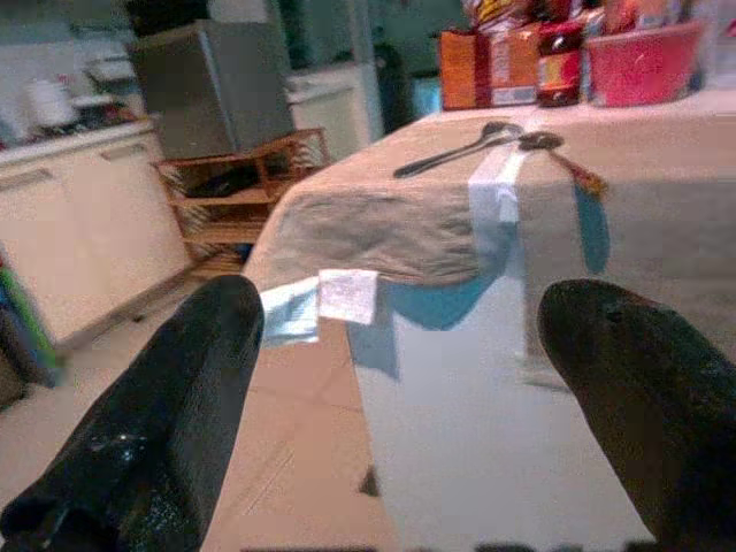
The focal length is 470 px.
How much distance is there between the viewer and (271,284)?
1.419ft

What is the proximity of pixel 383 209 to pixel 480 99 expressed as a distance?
16.84 inches

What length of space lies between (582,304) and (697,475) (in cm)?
3.5

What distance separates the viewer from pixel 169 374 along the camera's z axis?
0.07 metres

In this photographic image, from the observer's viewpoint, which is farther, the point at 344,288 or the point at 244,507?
the point at 244,507

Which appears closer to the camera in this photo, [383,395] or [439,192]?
[439,192]

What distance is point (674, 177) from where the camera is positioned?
0.931 ft

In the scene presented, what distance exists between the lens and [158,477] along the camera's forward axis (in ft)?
0.19

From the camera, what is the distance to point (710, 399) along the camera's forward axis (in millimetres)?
60

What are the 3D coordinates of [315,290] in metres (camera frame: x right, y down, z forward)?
(-0.048, 0.020, 0.425)

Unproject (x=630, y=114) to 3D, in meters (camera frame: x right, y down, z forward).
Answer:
(0.276, -0.162, 0.487)

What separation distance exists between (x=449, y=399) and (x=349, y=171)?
0.24 meters

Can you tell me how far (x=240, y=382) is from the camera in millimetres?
87

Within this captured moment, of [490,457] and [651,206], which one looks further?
[490,457]

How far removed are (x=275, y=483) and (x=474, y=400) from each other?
2.289ft

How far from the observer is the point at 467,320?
0.40m

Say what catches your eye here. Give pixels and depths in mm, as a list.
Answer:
- cloth-covered table (645, 207): 296 mm

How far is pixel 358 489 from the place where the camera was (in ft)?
3.06
